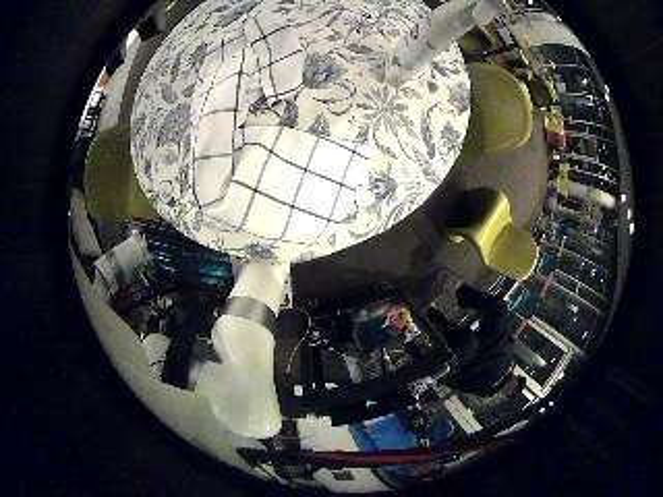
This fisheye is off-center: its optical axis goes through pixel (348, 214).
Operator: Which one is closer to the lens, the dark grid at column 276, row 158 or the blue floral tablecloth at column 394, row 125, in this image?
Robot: The closer one is the dark grid.
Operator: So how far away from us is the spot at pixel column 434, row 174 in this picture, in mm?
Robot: Approximately 311 millimetres.
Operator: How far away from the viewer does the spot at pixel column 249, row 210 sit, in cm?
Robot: Its depth is about 17 centimetres.
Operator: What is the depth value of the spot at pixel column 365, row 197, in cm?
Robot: Estimated at 26 centimetres.
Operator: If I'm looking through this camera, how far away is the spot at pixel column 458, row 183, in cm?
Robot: Roughly 133 centimetres.
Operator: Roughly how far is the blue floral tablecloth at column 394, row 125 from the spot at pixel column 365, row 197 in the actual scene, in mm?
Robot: 151 millimetres
